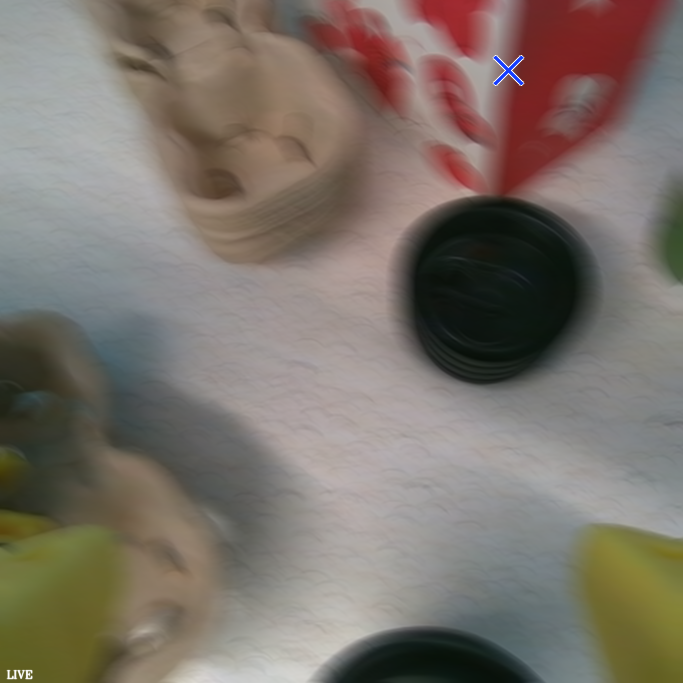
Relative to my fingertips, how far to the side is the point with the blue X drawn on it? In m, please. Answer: 0.072 meters to the right
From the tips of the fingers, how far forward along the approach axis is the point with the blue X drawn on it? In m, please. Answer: 0.203 meters
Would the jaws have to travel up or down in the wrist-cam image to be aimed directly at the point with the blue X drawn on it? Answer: Up
